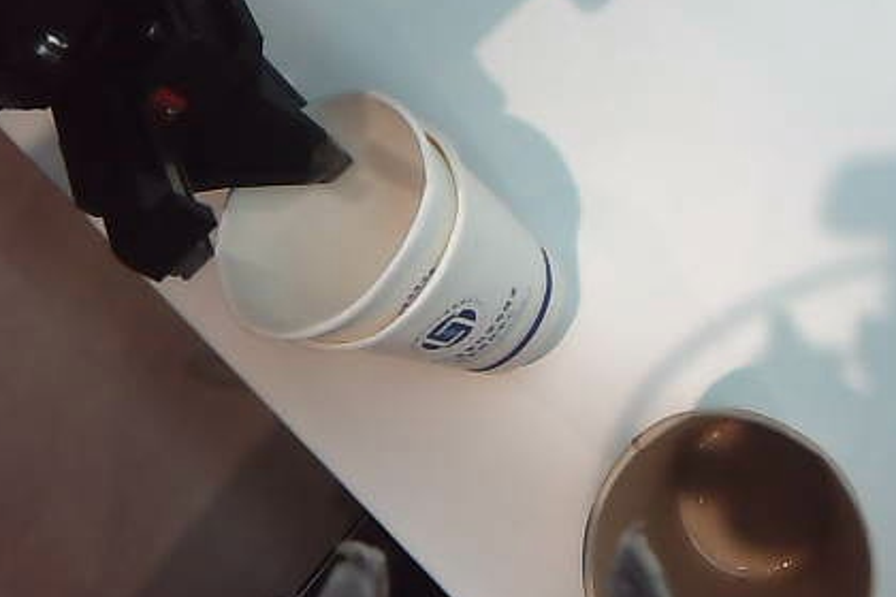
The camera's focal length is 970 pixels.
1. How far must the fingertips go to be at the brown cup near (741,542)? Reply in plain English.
My estimate: 25 cm.
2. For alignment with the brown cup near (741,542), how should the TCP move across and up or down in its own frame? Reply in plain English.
It's 6 cm right and 19 cm down.
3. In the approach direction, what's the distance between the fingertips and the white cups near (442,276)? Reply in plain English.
15 cm forward.
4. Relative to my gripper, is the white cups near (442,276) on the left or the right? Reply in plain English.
Left, no doubt.
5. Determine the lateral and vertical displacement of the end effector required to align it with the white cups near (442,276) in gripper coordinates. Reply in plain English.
Move 3 cm left and 8 cm down.
